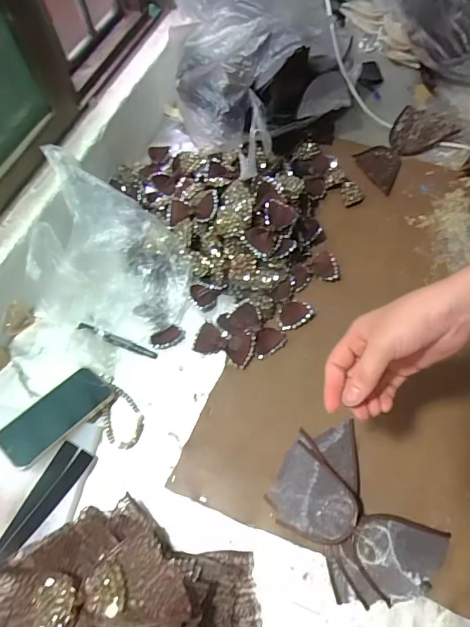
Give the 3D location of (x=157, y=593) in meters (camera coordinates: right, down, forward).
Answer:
(-0.084, 0.304, 0.474)

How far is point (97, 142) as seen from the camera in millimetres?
770

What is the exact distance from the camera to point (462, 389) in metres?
0.609

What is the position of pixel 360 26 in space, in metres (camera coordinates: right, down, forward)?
(0.290, -0.664, 1.008)

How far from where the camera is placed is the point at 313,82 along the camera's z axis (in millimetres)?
785

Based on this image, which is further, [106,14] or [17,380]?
[106,14]

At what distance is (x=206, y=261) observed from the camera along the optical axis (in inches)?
27.59

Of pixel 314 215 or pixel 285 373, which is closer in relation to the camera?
pixel 285 373

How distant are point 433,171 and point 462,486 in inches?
21.88

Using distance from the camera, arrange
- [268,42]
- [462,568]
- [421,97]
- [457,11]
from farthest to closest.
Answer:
1. [421,97]
2. [457,11]
3. [268,42]
4. [462,568]

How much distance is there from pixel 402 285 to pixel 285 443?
32.0 centimetres

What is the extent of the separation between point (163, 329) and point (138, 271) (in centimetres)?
10.6

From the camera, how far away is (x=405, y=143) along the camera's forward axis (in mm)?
843

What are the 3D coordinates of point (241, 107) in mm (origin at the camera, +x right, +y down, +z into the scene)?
(10, -327, 691)

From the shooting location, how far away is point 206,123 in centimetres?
70.0

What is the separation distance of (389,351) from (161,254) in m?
0.445

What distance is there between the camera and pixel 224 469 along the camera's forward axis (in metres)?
0.603

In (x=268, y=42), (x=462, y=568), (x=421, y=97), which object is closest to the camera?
(x=462, y=568)

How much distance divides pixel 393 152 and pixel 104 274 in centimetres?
58.8

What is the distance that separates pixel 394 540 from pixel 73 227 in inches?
24.89

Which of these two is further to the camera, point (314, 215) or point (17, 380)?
point (314, 215)

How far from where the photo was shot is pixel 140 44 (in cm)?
85.5

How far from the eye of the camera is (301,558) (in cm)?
54.1
